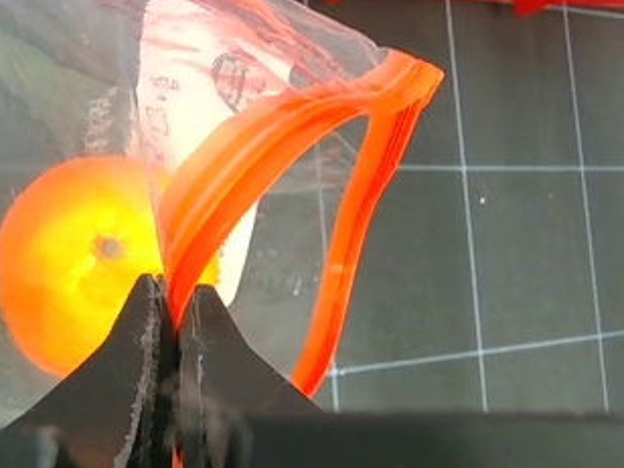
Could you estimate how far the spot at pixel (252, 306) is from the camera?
The spot at pixel (252, 306) sits about 388 mm away.
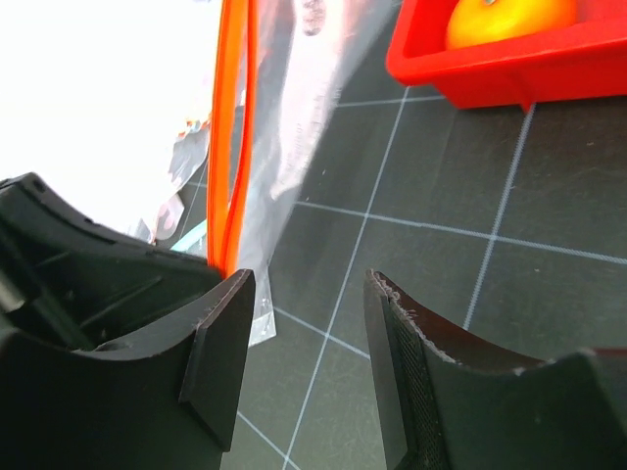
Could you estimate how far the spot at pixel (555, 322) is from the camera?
The spot at pixel (555, 322) sits about 217 mm away.
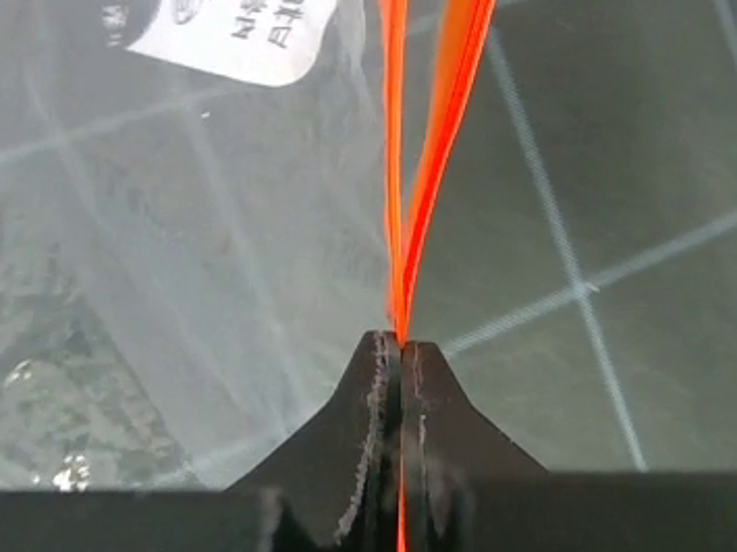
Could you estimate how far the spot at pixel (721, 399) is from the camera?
The spot at pixel (721, 399) sits about 310 mm away.
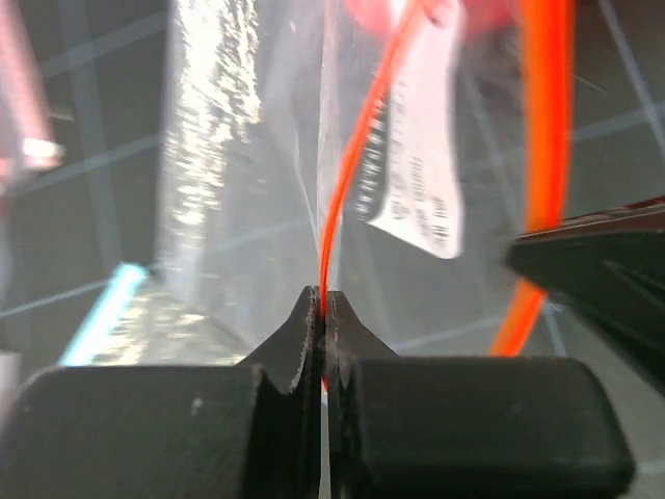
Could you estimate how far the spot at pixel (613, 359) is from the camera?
The spot at pixel (613, 359) sits about 260 mm away.
